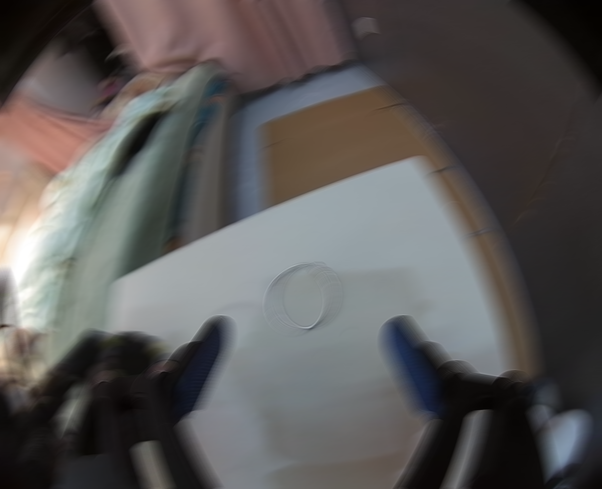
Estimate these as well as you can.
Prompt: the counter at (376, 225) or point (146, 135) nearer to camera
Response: counter at (376, 225)

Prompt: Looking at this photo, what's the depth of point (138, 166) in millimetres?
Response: 464

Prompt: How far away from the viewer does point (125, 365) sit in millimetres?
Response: 155

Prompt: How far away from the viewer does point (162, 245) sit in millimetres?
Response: 421

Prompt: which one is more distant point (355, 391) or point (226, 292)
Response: point (226, 292)

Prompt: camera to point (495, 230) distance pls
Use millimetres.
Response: 497

